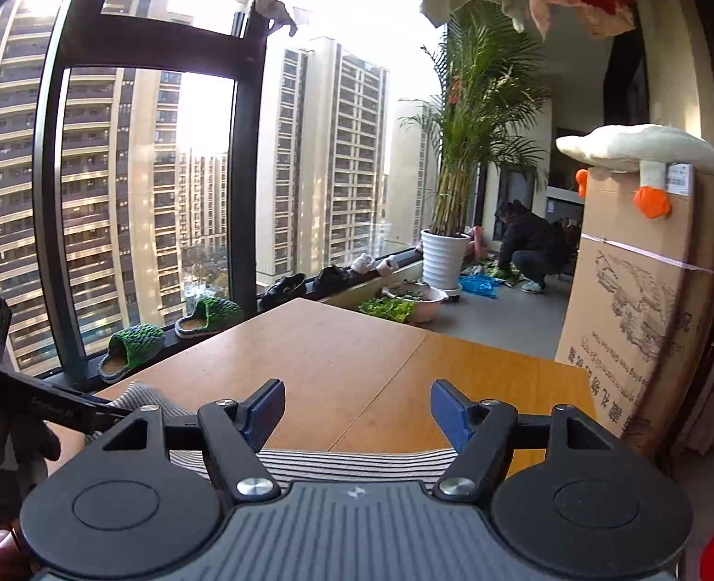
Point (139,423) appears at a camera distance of seven centimetres.
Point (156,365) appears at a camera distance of thirty-two centimetres.
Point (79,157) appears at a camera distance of sixty-five centimetres.
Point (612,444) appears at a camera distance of six centimetres.
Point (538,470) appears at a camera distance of five centimetres.
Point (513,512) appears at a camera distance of four centimetres.
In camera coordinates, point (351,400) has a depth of twenty-eight centimetres.
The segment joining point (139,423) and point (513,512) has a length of nine centimetres.
